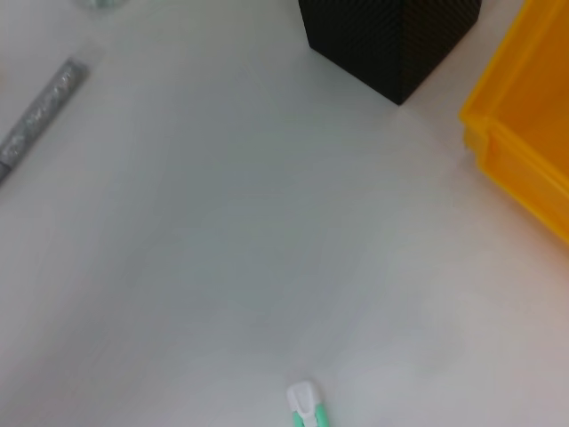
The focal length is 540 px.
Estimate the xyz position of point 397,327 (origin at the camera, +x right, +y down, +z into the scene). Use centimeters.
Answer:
(5.3, 5.6, 26.9)

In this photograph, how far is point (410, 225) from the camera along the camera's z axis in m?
0.284

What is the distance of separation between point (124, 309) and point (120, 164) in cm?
8.9

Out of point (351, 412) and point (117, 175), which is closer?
point (351, 412)

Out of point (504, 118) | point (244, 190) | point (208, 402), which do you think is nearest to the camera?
point (504, 118)

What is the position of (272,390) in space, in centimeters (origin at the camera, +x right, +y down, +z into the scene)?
(-0.9, 8.8, 27.1)

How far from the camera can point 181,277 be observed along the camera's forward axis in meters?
0.299

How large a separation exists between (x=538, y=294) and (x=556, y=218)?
43 mm

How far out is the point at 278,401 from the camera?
0.881 feet

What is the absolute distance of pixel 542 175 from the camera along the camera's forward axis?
22.2cm

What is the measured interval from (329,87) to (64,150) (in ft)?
0.556

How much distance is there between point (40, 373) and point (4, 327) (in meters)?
0.036

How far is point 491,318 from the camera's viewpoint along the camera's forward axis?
10.31 inches

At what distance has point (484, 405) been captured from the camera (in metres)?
0.251

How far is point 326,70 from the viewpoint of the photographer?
322 mm

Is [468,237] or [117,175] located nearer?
[468,237]

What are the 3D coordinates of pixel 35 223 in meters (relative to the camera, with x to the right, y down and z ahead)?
(-0.154, 0.005, 0.328)

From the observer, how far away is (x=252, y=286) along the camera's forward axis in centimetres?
29.0

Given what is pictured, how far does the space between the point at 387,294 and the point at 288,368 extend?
0.063 m

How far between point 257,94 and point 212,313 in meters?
0.133

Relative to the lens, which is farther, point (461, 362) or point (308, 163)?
point (308, 163)

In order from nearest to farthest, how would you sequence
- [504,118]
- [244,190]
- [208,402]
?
[504,118]
[208,402]
[244,190]

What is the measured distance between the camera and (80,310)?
0.999 feet
